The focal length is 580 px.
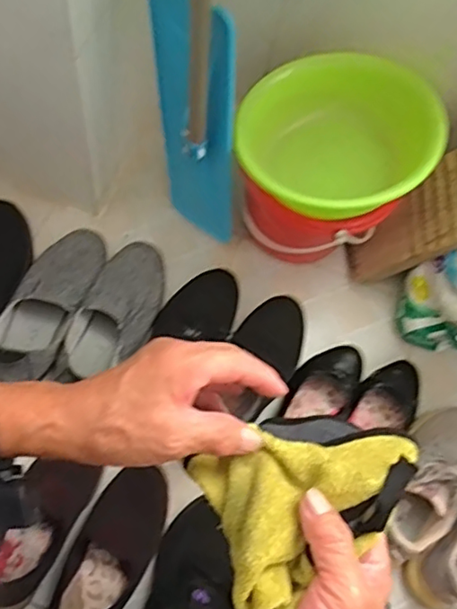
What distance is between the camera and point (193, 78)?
661mm

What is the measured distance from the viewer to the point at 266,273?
934 millimetres

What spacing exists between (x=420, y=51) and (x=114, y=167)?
1.523 ft

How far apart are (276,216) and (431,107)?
9.08 inches

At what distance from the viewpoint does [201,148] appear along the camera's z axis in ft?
2.441

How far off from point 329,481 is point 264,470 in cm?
4.0

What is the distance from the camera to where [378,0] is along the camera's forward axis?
79.0cm

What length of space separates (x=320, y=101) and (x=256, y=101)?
82mm

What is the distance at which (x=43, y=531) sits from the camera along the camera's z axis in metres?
0.721

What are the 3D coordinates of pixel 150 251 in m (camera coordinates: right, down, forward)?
(-0.119, -0.079, 0.880)

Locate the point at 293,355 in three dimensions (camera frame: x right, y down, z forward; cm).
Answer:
(9.3, 7.5, 86.5)

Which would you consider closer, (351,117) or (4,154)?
(351,117)

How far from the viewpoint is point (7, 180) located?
1.006 meters

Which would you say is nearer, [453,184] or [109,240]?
[453,184]

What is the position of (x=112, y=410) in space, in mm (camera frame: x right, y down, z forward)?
(-68, 62, 338)

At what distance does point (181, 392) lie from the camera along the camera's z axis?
1.151ft

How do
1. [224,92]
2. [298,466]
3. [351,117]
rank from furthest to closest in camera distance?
[351,117] > [224,92] > [298,466]

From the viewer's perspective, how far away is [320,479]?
36.3cm

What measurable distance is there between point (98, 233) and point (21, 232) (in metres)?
0.114

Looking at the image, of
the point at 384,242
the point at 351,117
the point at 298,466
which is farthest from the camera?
the point at 384,242

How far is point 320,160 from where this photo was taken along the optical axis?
2.607 feet

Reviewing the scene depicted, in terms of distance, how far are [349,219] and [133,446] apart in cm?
50.7

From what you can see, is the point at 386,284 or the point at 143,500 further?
the point at 386,284
